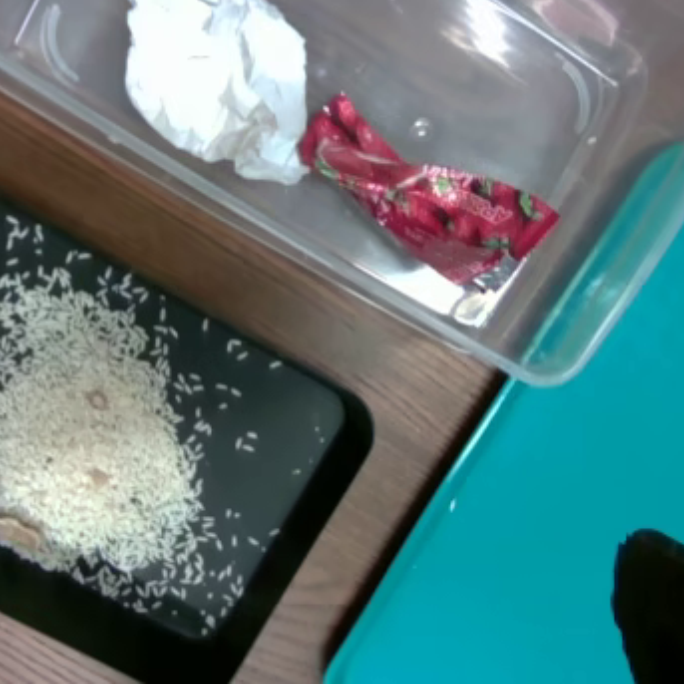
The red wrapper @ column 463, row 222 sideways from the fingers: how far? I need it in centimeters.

7.3 cm to the right.

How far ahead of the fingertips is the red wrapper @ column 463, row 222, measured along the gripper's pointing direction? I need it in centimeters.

That'd be 22.8 cm.

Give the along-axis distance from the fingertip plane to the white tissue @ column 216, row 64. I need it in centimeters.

Something like 25.7 cm.

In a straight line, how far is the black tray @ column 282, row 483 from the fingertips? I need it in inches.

Close to 10.9 in.

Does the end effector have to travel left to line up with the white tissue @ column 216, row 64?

Yes

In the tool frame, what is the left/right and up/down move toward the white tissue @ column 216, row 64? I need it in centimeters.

Move 4.4 cm to the left and 4.9 cm up.

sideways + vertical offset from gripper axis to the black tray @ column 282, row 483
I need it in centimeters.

The sideways and vertical offset from the gripper's axis to the black tray @ column 282, row 483 is 1.6 cm to the left and 16.8 cm down.

